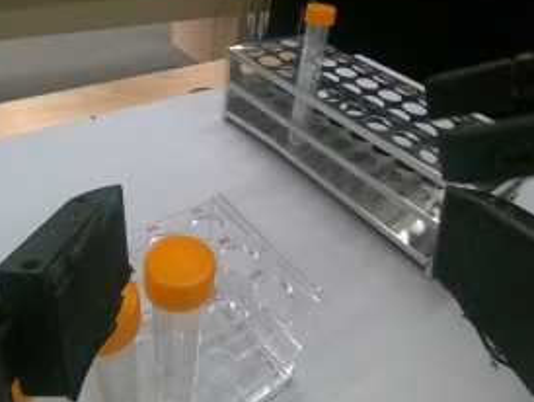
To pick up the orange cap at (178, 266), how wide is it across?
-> 1.9 centimeters
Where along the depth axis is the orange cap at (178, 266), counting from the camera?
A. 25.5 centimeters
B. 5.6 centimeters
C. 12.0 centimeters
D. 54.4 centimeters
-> C.
